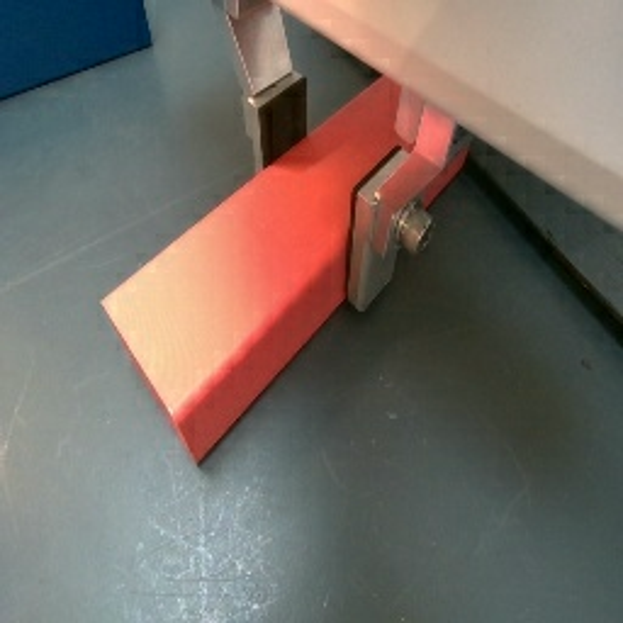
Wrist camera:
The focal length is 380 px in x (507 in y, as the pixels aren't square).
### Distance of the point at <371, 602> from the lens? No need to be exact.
About 4 in.

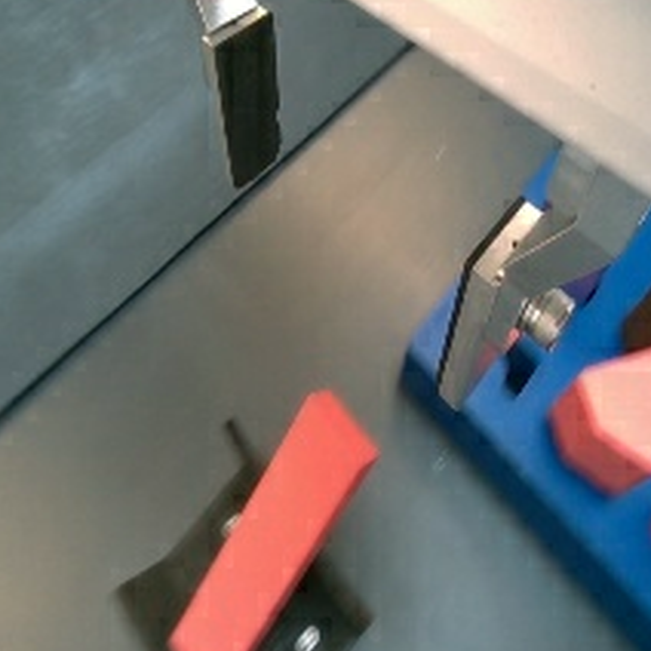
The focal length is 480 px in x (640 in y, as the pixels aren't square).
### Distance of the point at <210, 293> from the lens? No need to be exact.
About 16 in.

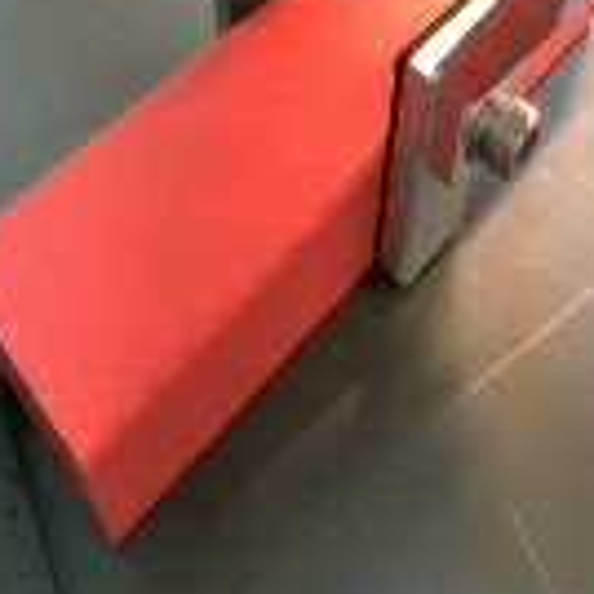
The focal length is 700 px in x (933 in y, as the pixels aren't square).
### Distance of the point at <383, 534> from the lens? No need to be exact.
About 5 in.

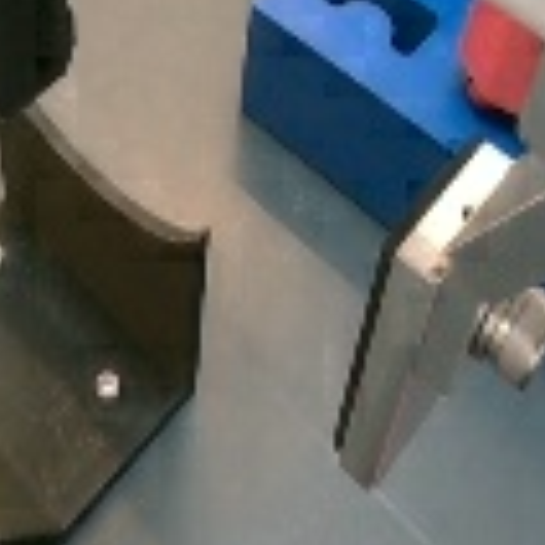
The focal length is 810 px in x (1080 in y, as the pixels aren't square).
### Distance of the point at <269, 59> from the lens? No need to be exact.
About 16 in.

